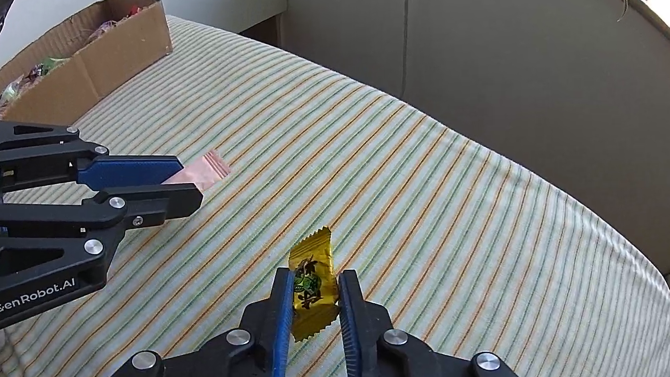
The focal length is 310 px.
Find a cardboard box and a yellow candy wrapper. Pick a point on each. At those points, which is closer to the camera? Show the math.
Cardboard box: pixel (98, 67), depth: about 21.0 cm
Yellow candy wrapper: pixel (314, 282), depth: about 11.9 cm
Compare the depths: 11.9 < 21.0
Answer: yellow candy wrapper
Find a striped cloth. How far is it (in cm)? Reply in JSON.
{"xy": [477, 256], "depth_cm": 15.7}
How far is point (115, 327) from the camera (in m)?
0.13
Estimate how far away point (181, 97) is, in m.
0.23
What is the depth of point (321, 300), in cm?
11.3
